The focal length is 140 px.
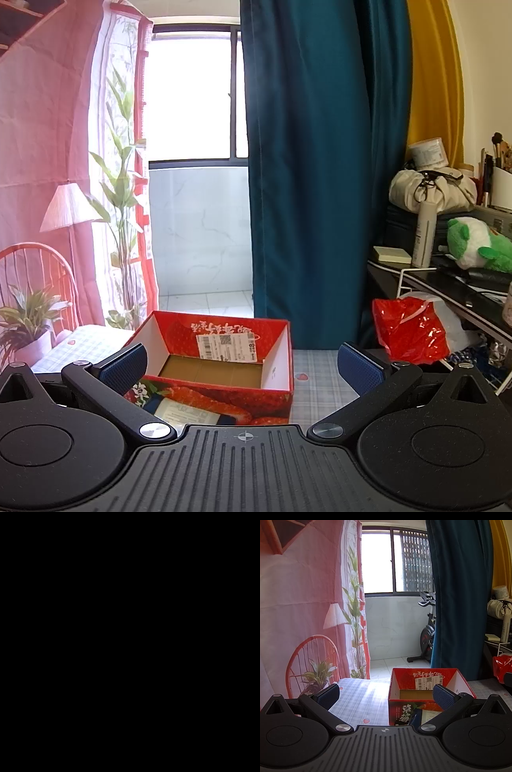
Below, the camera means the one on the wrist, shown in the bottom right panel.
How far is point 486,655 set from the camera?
0.82 metres

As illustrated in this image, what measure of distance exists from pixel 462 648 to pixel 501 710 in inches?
27.77

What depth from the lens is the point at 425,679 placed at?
25.21 inches

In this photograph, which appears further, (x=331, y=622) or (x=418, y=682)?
(x=331, y=622)

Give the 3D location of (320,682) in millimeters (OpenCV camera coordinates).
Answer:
(-308, 173, 620)

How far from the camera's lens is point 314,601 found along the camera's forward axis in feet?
1.81

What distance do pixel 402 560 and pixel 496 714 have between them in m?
2.53

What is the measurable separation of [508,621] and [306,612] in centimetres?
96.1

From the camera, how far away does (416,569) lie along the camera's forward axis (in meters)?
2.19

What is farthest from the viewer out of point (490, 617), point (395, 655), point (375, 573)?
point (395, 655)

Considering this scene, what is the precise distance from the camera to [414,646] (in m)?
2.41

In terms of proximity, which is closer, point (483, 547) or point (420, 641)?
point (483, 547)

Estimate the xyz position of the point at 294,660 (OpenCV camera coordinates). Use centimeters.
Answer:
(-33.3, 4.8, 45.1)

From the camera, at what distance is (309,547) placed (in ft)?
1.45

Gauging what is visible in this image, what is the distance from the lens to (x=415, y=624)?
7.597 feet

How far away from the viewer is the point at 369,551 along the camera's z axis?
1.98 m

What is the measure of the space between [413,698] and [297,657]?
51.6 centimetres

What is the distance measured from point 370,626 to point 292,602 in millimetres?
1805

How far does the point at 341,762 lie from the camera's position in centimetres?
3.7

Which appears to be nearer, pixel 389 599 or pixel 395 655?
pixel 389 599

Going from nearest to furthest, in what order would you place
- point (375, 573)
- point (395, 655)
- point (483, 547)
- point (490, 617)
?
point (483, 547)
point (490, 617)
point (375, 573)
point (395, 655)

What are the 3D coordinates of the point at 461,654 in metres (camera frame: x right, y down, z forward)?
(0.402, 0.043, 0.701)

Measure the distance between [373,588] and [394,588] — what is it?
0.34 metres
